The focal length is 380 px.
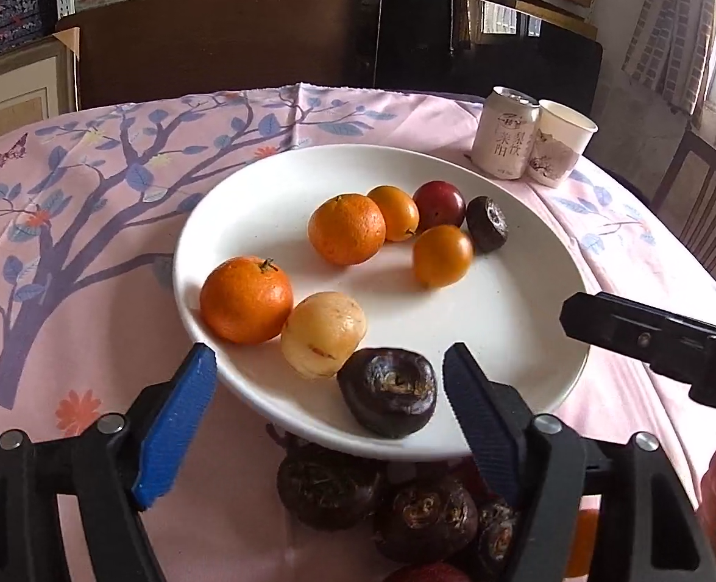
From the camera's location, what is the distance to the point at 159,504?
12.9cm

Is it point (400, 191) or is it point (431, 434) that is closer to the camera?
point (431, 434)

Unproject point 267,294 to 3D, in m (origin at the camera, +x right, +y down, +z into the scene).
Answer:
(-0.040, 0.002, 0.165)

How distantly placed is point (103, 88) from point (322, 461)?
1.112 meters

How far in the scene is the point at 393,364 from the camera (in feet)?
0.543

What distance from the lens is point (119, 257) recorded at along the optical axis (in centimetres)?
21.7

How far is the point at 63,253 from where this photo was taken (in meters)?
0.211

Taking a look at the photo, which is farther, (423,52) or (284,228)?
(423,52)

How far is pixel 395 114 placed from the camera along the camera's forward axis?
0.449 metres

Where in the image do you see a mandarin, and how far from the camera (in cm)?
(247,300), 16.0 cm

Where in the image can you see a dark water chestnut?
(389, 390)

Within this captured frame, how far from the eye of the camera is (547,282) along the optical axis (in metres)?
0.236

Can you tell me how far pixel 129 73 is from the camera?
2.494 ft

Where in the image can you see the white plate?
(510, 317)

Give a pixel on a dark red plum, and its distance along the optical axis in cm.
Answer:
(439, 205), 25.3 cm

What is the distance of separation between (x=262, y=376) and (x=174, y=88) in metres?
1.012

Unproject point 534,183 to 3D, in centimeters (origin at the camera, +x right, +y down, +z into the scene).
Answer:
(20.0, -11.5, 37.7)

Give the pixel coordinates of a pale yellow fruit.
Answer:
(325, 335)

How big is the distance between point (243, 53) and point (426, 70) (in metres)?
0.536

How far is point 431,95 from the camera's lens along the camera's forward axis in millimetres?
561

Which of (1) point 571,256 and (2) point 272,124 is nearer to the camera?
(1) point 571,256

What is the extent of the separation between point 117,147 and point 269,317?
30.6cm
